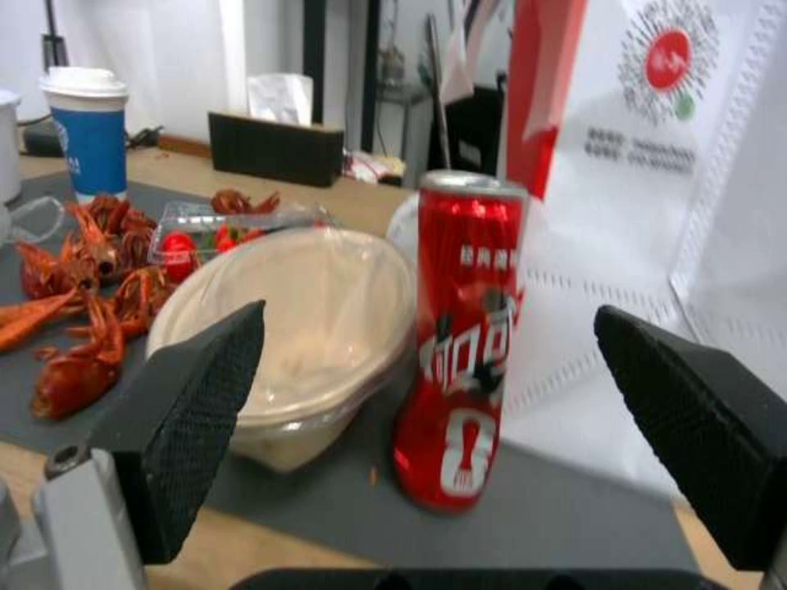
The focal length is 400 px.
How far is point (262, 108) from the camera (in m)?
0.730
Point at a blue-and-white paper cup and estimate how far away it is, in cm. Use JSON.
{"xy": [85, 131], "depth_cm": 47.6}
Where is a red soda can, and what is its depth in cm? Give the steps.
Pixel: (461, 340)
Edges: (418, 338), (509, 347)
Apparent size = √((509 - 418)² + (347 - 338)²) = 91 px
True size ≈ 4.7 cm
Depth = focal length × true size / apparent size = 400 × 4.7 / 91 = 20.7 cm
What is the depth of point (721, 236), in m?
0.212
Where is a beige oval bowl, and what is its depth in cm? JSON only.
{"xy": [302, 320], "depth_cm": 29.3}
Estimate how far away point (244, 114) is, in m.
0.727
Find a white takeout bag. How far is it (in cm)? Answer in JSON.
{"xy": [657, 188], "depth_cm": 21.3}
